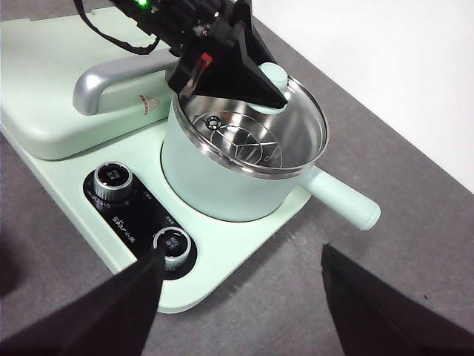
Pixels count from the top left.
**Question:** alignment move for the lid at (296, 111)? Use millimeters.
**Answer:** right by 57 millimeters and up by 8 millimeters

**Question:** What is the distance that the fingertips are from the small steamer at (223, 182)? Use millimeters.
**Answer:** about 176 millimeters

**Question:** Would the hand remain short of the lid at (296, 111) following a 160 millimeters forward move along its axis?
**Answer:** yes

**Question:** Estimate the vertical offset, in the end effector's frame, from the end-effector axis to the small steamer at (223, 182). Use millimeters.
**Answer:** down by 39 millimeters

